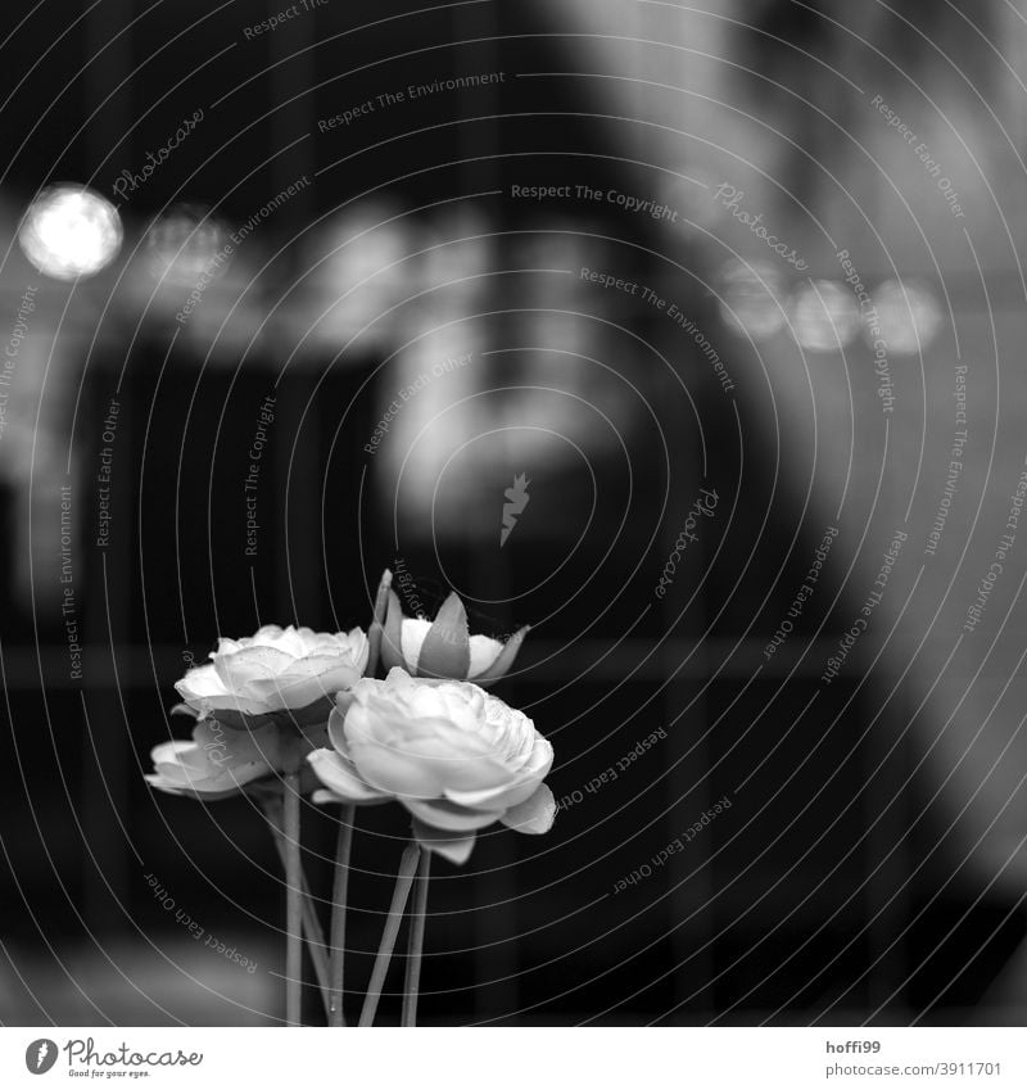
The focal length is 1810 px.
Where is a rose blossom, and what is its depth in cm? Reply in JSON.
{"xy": [437, 760], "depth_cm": 45.6}
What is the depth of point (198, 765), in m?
0.494
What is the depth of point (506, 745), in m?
0.465
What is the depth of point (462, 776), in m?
0.459
